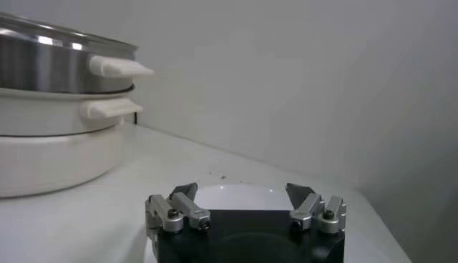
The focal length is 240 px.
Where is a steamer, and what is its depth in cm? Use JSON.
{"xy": [50, 68], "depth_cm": 26.8}
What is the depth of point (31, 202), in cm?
30.8
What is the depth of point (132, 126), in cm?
66.1
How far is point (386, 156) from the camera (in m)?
0.552
